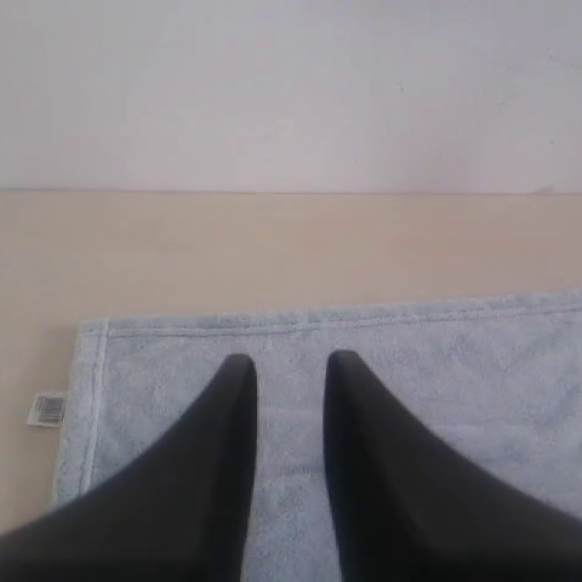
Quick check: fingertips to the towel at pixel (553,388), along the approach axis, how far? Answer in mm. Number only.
276
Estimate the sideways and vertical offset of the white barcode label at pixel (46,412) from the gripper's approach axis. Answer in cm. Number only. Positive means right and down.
[-16.5, 16.2]
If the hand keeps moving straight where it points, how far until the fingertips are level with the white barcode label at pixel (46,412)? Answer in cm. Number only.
24.1
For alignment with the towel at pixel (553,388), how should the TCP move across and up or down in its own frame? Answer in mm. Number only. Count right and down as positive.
[189, 166]
